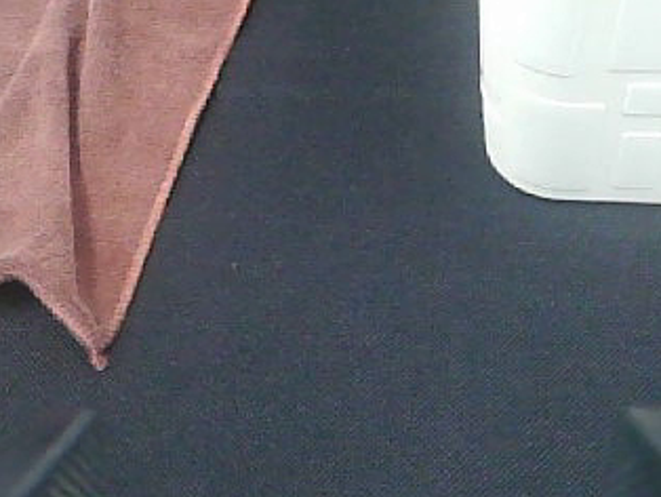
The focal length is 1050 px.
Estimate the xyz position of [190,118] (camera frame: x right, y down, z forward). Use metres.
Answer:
(-0.065, -0.061, 0.491)

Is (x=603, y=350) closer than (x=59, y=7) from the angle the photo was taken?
Yes

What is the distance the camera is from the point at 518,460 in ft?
1.238

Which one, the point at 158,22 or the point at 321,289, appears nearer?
the point at 321,289

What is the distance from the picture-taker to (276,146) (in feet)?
1.565

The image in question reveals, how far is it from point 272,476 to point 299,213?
0.396 feet

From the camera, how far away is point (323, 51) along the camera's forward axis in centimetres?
51.3

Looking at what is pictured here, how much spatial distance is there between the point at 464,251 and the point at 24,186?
196 mm

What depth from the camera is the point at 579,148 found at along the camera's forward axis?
1.350ft

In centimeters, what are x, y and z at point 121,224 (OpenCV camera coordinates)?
(-9.0, -1.1, 45.5)

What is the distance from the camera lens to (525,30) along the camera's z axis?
1.209 ft

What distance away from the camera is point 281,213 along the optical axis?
45.4cm

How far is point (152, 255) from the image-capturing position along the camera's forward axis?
445 mm

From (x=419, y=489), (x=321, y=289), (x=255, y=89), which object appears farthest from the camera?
(x=255, y=89)

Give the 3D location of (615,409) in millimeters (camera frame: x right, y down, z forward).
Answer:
(104, 59, 387)

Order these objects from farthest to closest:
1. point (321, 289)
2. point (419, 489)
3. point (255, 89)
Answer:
point (255, 89) → point (321, 289) → point (419, 489)

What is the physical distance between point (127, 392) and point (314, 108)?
162mm

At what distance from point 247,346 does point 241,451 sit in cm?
4.5

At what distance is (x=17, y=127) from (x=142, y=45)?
0.075m

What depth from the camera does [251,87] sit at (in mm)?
501

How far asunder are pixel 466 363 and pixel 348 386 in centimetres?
4.6

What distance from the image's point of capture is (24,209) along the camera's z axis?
1.506 ft

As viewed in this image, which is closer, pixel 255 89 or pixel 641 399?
pixel 641 399
